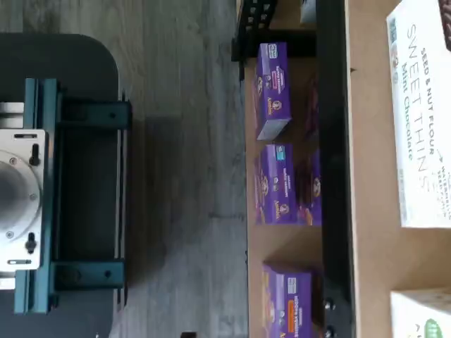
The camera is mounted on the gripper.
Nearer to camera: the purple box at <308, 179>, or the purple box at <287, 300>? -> purple box at <287, 300>
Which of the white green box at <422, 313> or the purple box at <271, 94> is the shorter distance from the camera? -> white green box
